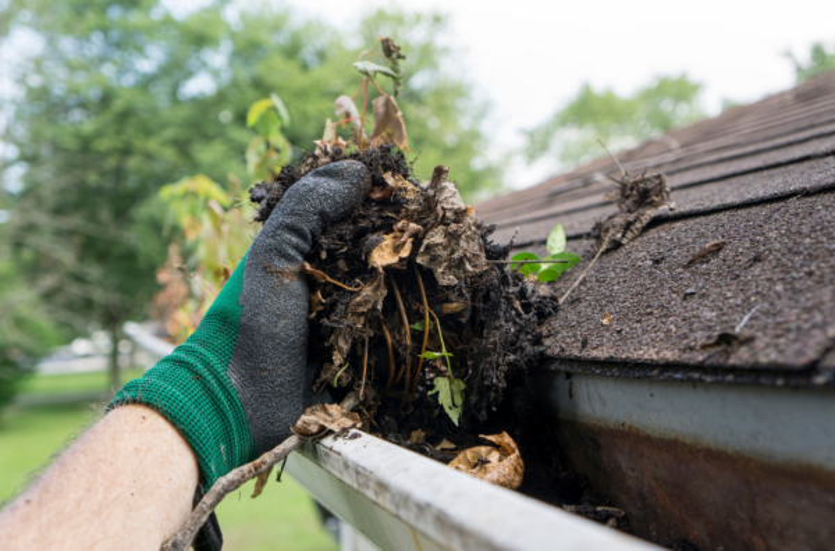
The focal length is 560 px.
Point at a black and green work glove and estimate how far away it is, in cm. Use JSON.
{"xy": [252, 334], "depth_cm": 27.2}
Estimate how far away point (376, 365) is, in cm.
28.4
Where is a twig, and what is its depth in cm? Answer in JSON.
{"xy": [425, 340], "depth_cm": 26.2}
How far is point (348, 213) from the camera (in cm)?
28.7
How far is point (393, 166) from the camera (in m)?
0.298
